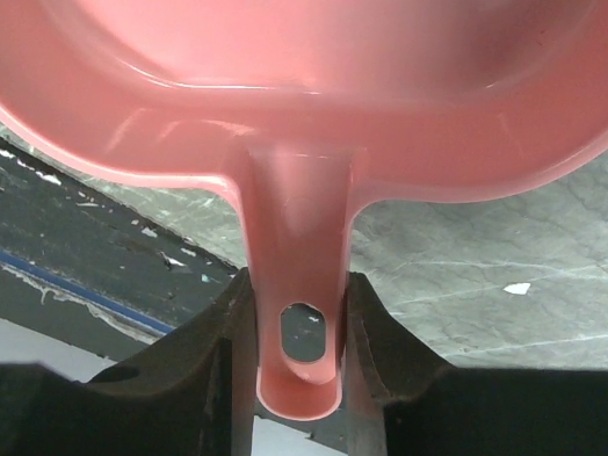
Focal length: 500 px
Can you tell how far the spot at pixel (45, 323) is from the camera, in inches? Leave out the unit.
9.7
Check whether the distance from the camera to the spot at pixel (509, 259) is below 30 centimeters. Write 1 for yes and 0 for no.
1
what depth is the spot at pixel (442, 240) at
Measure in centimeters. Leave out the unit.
17.2
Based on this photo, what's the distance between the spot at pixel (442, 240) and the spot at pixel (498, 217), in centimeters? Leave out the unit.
2.1
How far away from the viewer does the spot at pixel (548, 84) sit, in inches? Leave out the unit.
4.3
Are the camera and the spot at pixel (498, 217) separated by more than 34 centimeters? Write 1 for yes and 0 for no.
0
